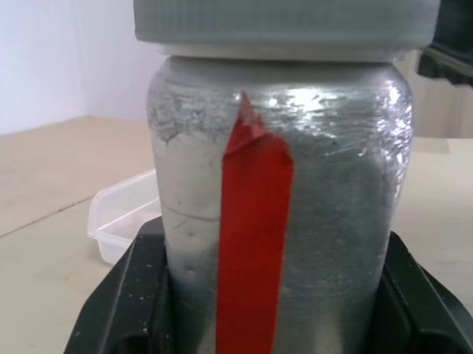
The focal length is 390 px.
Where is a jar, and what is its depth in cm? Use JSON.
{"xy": [314, 81], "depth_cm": 5.6}
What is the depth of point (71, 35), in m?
0.77
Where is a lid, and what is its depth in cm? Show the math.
Position in the image: (323, 12)
Endpoints: (134, 12), (437, 12)
Size in the image = 437 - 134 = 303 px
Real size ≈ 4.5 cm
Distance from the camera = focal length * real size / size in the image = 390 * 4.5 / 303 = 5.8 cm
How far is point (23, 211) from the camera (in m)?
0.35
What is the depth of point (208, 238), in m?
0.06
